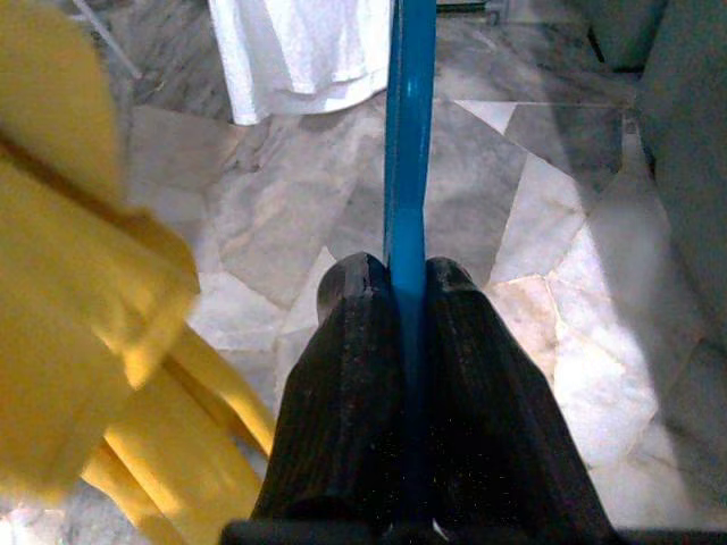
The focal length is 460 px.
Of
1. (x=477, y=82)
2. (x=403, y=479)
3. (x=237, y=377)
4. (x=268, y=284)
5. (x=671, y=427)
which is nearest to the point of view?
(x=403, y=479)

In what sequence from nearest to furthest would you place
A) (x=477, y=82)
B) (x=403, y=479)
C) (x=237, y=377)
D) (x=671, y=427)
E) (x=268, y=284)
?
(x=403, y=479) < (x=237, y=377) < (x=671, y=427) < (x=268, y=284) < (x=477, y=82)

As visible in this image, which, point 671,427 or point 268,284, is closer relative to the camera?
point 671,427

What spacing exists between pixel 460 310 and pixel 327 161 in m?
0.898

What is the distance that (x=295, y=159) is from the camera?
951mm

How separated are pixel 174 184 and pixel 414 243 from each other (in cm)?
96.8

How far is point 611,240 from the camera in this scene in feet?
2.603

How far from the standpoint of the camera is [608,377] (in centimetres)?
68.7

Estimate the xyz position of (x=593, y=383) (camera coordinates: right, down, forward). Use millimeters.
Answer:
(345, 170, 685)

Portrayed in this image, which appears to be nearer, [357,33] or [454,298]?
[454,298]

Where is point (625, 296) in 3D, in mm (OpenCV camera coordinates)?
(426, 44, 744)

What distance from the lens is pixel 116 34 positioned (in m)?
1.258

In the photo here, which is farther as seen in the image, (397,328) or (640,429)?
(640,429)

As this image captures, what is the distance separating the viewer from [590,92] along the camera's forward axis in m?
0.961

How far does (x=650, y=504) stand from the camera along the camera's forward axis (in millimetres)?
602

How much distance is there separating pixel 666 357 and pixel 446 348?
77.8 cm

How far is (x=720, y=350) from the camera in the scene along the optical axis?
68.3 cm

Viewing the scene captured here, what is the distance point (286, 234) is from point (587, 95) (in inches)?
27.08

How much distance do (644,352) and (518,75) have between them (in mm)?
642

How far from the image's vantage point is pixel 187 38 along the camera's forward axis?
1.216 metres

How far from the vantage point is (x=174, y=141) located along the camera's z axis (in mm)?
1015

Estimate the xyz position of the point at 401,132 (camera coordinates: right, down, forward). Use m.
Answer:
(0.007, -0.026, 0.087)
